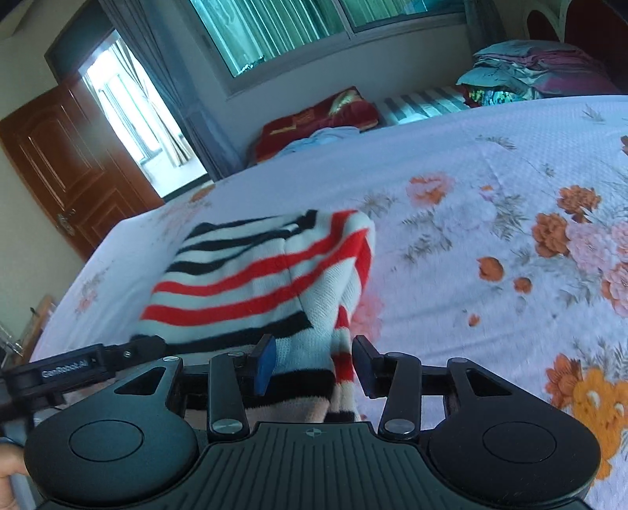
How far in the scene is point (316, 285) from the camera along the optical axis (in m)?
0.196

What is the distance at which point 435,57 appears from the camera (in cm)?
124.2

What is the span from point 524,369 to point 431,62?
1.815m

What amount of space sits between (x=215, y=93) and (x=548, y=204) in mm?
1910

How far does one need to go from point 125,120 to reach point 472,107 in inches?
148.11

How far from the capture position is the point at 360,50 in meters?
1.293

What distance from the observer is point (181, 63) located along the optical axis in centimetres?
132.5

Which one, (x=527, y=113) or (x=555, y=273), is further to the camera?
(x=527, y=113)

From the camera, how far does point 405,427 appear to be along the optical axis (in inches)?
2.21

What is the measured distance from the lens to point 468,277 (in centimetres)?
19.5

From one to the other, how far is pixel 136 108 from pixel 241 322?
387.4cm

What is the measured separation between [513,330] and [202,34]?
2.052m

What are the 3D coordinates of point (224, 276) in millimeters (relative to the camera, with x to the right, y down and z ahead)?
(-74, 2, 240)

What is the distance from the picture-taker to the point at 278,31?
4.432 ft

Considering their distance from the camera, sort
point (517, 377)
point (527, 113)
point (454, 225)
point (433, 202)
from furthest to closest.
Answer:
point (527, 113)
point (433, 202)
point (454, 225)
point (517, 377)

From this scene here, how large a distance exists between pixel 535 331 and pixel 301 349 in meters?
0.152

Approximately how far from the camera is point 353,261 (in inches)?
8.52

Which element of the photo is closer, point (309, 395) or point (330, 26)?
point (309, 395)

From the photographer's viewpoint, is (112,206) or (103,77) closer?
(112,206)

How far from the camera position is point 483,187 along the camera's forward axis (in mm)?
247

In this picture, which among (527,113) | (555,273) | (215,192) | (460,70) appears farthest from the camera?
(460,70)

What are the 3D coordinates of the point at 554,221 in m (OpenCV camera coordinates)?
(0.210, -0.046, 0.185)

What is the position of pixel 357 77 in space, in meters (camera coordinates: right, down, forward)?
(0.268, -1.141, 1.404)
